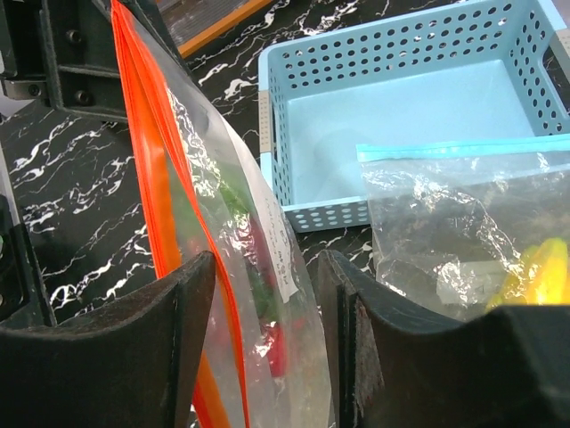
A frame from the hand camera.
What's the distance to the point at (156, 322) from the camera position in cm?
8.4

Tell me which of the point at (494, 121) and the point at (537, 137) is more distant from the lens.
point at (494, 121)

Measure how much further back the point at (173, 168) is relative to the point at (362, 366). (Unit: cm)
6.7

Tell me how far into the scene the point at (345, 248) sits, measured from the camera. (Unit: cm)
37.0

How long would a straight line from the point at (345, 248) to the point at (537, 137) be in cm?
19.2

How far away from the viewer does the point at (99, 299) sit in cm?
41.4

